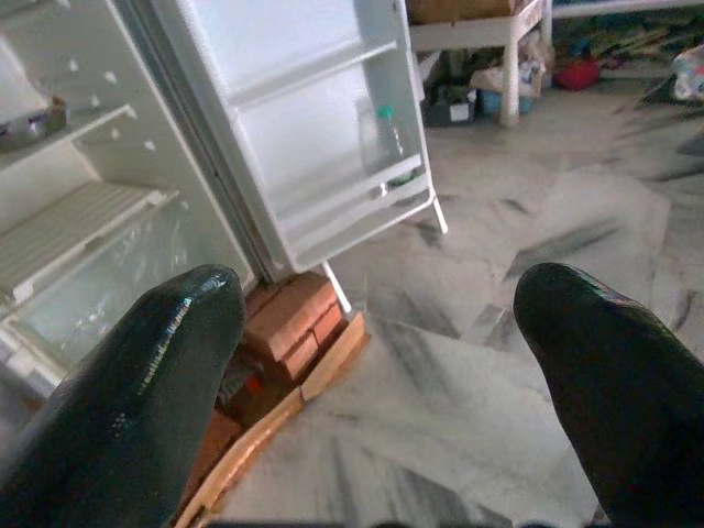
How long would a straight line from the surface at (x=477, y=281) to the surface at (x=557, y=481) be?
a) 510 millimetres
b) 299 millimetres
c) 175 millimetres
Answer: a)
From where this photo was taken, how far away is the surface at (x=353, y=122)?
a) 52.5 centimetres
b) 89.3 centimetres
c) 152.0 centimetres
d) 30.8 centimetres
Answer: b)
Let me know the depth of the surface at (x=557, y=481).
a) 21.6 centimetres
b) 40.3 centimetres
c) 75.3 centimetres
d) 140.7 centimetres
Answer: c)
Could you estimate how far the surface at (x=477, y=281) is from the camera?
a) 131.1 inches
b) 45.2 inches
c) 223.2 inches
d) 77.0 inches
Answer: b)
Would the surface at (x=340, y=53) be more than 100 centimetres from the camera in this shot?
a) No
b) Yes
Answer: a)
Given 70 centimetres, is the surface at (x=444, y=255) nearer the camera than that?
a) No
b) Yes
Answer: a)
